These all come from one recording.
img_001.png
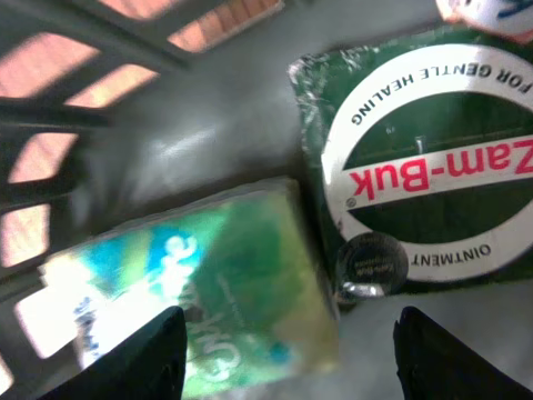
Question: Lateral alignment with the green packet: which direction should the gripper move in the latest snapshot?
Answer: right

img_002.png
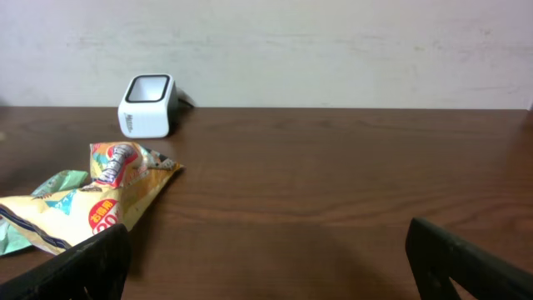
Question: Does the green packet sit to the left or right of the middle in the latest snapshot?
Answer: left

